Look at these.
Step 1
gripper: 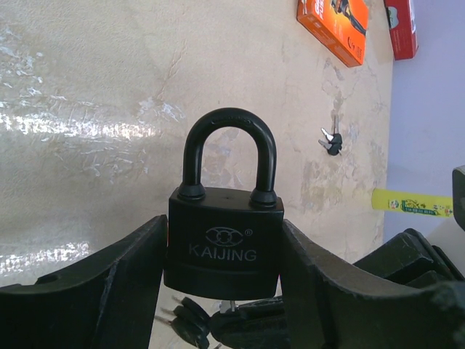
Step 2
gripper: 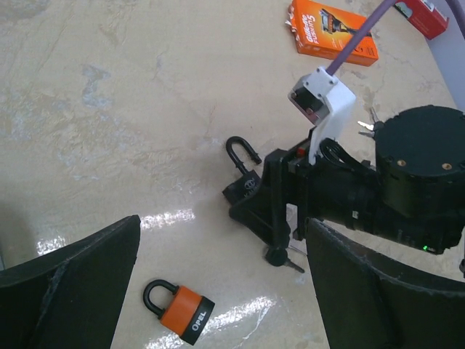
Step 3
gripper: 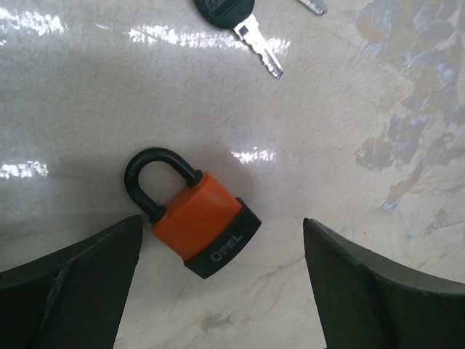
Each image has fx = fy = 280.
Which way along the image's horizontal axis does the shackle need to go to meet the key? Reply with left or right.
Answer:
right
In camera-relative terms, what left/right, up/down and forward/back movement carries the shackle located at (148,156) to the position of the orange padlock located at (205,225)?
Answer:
right 26 millimeters, down 34 millimeters, forward 8 millimeters
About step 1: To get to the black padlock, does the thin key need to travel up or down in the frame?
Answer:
up
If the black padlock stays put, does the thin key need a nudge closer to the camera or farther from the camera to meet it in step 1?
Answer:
closer
